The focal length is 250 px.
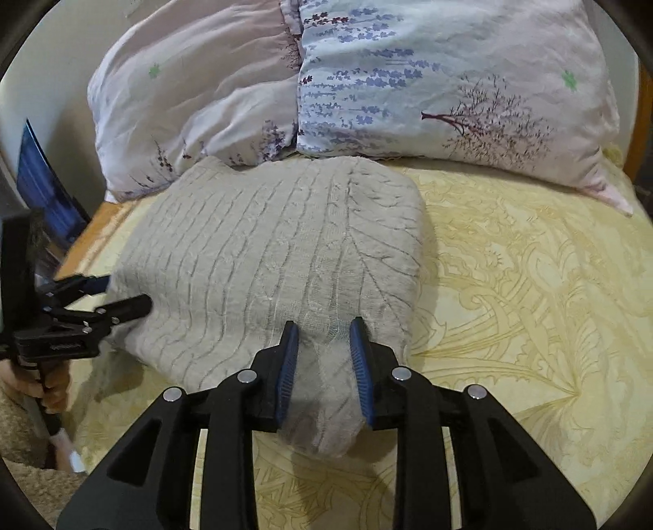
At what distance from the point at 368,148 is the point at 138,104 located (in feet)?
1.17

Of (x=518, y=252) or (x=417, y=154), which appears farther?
(x=417, y=154)

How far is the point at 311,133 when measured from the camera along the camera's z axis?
0.855 ft

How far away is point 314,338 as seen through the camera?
0.387ft

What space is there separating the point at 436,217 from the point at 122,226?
0.49m

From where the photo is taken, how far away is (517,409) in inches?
3.64

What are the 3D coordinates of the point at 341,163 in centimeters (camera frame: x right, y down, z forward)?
(1.3, -8.6, 20.0)

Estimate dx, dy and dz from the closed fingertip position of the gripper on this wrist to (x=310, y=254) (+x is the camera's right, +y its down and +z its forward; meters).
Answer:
(-0.010, -0.042, 0.011)

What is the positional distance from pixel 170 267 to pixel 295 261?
0.308 ft

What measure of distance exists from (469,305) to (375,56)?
233 millimetres

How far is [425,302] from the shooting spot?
151mm

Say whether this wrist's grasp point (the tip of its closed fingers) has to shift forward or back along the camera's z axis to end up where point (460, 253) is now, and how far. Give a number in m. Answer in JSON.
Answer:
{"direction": "forward", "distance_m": 0.039}

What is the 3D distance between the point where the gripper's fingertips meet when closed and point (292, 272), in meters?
0.04

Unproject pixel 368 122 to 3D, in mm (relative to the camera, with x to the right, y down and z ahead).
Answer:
(42, -143, 222)

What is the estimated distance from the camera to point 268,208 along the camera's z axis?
0.574 feet

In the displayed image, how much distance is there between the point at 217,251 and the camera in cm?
15.4

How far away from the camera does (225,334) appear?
13.1cm

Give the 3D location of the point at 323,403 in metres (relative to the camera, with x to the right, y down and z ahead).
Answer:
(-0.001, 0.060, 0.097)

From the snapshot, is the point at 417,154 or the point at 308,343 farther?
the point at 417,154

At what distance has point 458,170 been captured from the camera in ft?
0.75

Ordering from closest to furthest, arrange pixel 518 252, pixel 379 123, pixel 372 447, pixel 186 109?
pixel 372 447 < pixel 518 252 < pixel 379 123 < pixel 186 109

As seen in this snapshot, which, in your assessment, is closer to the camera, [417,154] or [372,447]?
[372,447]

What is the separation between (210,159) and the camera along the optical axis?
0.935 feet

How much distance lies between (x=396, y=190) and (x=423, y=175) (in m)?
0.09

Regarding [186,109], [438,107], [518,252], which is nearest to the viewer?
[518,252]

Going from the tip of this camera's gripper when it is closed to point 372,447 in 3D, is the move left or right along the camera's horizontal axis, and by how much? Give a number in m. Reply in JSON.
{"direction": "right", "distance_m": 0.023}

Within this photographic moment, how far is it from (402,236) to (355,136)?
15.4cm
